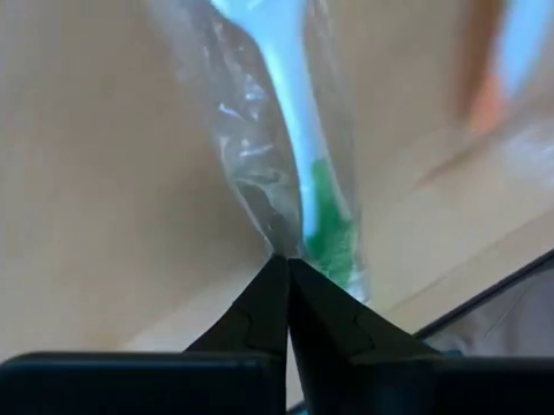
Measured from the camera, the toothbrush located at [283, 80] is 88 millimetres away.
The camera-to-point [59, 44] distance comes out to 63 millimetres.
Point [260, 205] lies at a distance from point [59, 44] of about 62 millimetres.
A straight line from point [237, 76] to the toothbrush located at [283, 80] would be 11 millimetres long.
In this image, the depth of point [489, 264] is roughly 184 millimetres.
